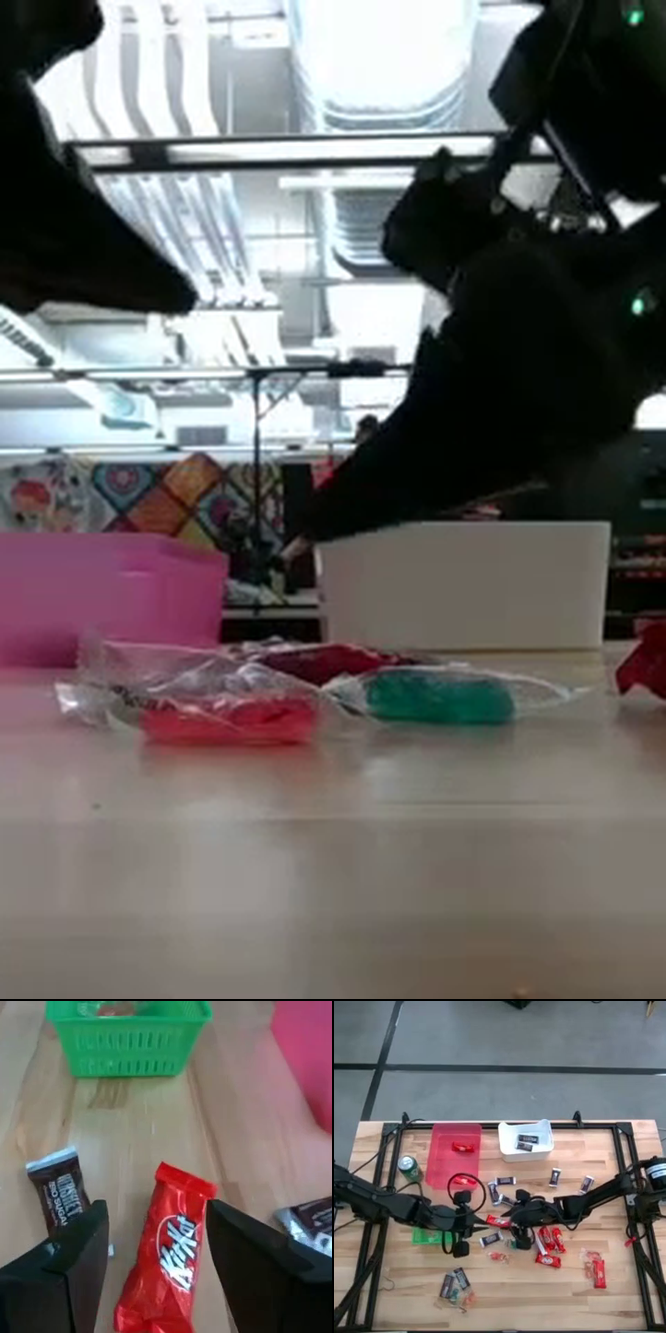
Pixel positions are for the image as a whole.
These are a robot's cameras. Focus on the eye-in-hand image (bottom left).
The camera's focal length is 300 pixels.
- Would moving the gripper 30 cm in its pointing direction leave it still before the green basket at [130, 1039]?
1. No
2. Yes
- 1
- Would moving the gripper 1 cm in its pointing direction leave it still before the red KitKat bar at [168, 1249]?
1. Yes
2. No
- 1
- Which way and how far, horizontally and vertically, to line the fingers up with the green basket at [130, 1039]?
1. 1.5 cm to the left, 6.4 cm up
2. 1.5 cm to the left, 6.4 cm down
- 1
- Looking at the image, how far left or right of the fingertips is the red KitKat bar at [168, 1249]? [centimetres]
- 0.5 cm to the right
